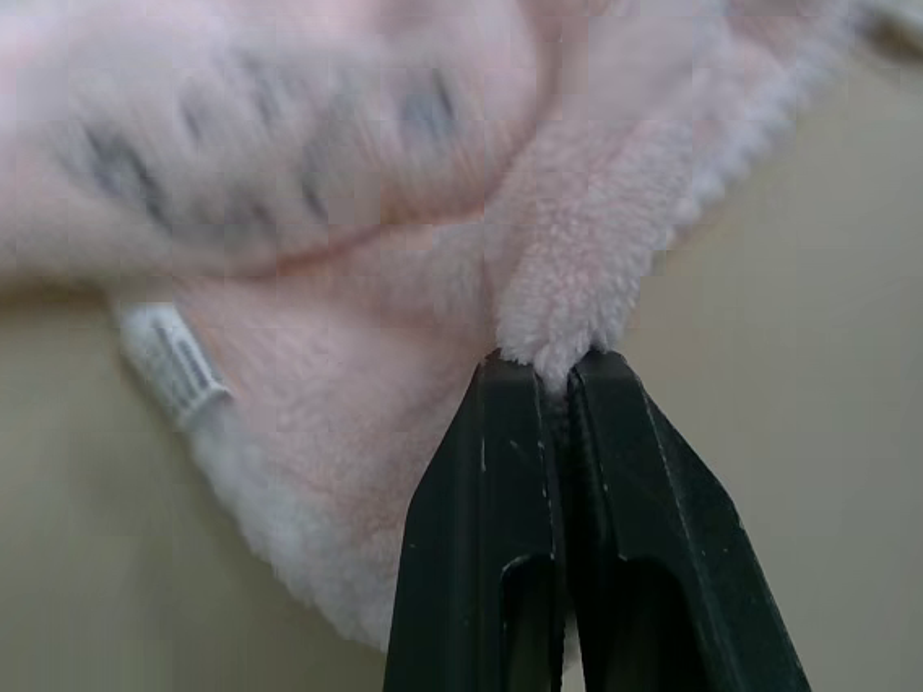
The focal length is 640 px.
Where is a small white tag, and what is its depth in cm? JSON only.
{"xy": [171, 358], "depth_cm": 10.9}
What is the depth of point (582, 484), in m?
0.069
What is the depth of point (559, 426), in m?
0.076
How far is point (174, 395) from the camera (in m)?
0.106
